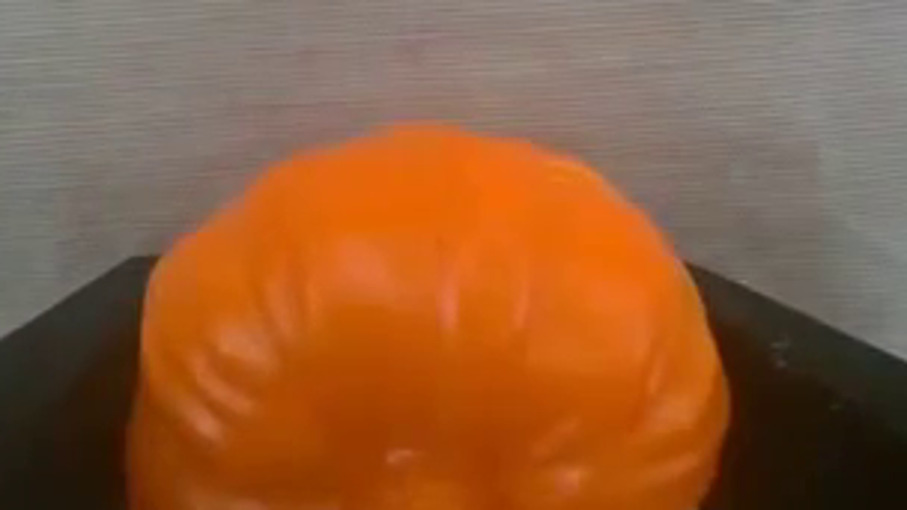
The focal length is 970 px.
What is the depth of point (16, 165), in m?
0.108
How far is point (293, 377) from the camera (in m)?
0.076
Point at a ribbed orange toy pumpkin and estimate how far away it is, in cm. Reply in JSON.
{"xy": [437, 407], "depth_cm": 7.5}
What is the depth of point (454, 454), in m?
0.076
